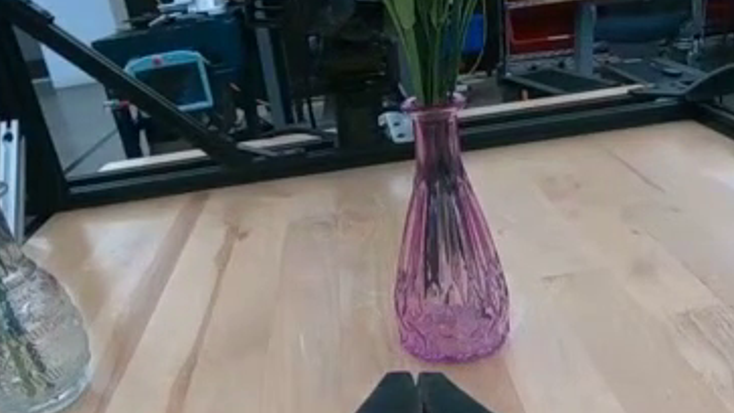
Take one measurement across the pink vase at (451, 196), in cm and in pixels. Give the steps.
Real size ≈ 14.4 cm
Edges: (451, 104), (451, 361)
Size in pixels = 361 − 104 = 257 px
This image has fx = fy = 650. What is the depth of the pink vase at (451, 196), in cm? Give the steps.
Distance = focal length × real size / size in pixels = 650 × 14.4 / 257 = 36.4 cm
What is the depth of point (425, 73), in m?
0.33
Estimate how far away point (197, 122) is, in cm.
71.3
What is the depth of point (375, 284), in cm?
48.0
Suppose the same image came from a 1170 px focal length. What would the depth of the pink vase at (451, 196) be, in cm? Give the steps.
Distance = focal length × real size / size in pixels = 1170 × 14.4 / 257 = 65.6 cm
